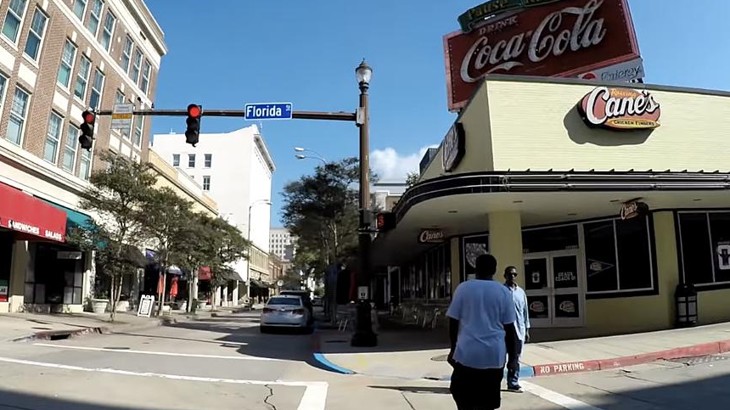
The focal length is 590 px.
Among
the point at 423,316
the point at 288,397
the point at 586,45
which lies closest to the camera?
the point at 288,397

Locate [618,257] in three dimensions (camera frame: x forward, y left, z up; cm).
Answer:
(1596, -682, -141)

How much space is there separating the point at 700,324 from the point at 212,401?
12.8 m

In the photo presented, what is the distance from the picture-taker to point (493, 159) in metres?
13.2

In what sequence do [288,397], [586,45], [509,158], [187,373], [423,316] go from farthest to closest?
[423,316] > [586,45] > [509,158] > [187,373] > [288,397]

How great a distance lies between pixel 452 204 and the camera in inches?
532

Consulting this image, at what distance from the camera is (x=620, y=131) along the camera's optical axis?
14.1 metres

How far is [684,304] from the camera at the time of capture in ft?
48.3

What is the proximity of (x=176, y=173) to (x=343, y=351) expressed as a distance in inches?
1393

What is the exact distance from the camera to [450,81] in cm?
2199

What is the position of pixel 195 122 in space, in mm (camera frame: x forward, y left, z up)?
(14676, 4271, 2076)

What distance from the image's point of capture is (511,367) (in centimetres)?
845

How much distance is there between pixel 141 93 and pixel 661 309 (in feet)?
103

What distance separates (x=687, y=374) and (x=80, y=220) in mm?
25384

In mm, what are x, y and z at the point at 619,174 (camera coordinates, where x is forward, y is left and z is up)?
(12347, -5300, 639)

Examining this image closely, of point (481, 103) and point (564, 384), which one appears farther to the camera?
point (481, 103)

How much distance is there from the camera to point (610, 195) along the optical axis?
13.0 m

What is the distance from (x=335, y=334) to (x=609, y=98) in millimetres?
12400

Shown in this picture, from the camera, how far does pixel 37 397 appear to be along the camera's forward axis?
729cm

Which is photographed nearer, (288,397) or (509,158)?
(288,397)

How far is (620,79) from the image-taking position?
19.4m

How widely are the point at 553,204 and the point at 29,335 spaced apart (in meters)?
13.6

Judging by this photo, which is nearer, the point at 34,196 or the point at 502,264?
the point at 502,264
